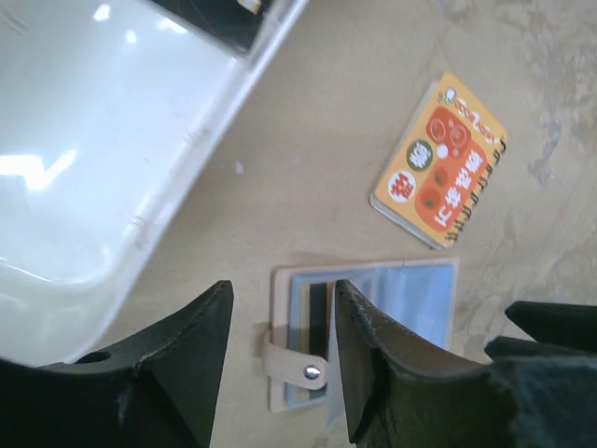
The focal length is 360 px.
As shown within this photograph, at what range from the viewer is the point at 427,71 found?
0.258m

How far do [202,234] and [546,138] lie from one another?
304 millimetres

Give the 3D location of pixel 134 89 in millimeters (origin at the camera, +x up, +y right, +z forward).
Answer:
(73, -89, 190)

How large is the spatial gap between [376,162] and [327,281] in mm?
89

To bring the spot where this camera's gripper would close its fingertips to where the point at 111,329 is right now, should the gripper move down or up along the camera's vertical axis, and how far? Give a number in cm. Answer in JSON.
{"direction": "down", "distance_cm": 3.4}

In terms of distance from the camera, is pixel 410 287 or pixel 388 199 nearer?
pixel 388 199

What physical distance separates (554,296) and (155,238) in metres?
0.373

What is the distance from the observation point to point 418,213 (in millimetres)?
261

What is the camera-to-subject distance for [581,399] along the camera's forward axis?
0.104 ft

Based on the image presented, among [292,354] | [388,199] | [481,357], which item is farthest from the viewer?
[481,357]

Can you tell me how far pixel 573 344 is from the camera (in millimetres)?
199

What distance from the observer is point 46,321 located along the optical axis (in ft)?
0.631

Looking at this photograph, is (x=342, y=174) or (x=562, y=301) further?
(x=562, y=301)

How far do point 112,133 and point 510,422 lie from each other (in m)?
0.208

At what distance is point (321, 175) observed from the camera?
0.240 meters

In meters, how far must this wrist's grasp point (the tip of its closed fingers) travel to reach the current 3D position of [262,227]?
0.087

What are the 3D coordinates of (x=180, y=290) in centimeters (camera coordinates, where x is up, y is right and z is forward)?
(-3.8, -7.3, 21.7)

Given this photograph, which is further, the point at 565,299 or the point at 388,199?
the point at 565,299

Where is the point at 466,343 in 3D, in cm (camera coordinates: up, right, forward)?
(-10.3, 14.5, 32.0)

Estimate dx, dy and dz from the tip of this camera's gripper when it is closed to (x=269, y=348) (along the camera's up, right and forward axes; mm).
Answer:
(-54, -14, 88)

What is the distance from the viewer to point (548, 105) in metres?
0.311

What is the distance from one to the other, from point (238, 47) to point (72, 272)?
0.153m

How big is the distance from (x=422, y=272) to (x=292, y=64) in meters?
0.174

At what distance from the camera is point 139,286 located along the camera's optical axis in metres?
0.207

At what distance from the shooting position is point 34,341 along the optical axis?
0.192 metres

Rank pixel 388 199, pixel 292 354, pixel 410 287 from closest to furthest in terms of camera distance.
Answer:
pixel 292 354 < pixel 388 199 < pixel 410 287

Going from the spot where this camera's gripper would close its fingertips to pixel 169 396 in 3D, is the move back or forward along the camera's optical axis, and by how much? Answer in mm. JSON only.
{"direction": "back", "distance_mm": 74}
